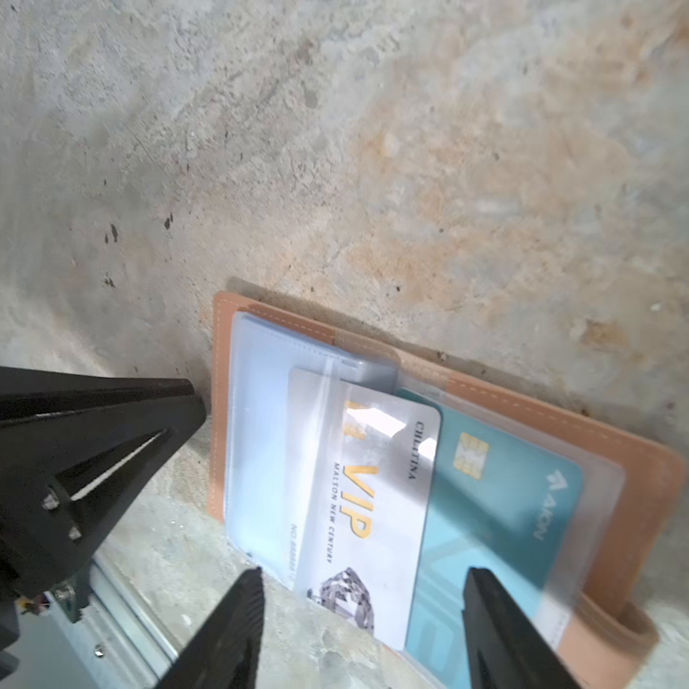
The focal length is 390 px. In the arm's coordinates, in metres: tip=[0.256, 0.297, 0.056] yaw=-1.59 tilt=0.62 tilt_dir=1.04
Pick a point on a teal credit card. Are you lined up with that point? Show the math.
Teal credit card: pixel (498, 495)
Spot straight below the gripper: (424, 518)
Error right in the image ≈ 0.023 m
Error up in the image ≈ 0.013 m
Image right, in the arm's axes = (cos(yaw), sin(yaw)) = (cos(-1.59), sin(-1.59)) = (-0.019, -1.000)
Image up, in the arm's axes = (-sin(yaw), cos(yaw)) = (1.000, -0.019)
Move = error right × image right + error up × image up = 0.023 × (-0.019, -1.000) + 0.013 × (1.000, -0.019) = (0.013, -0.023) m
Goal = tip + move = (0.256, 0.297) + (0.013, -0.023) = (0.269, 0.274) m
Length of the move = √(0.013² + (-0.023)²) = 0.026 m
Lined up (within 0.02 m)? 0.026 ≥ 0.02, so no
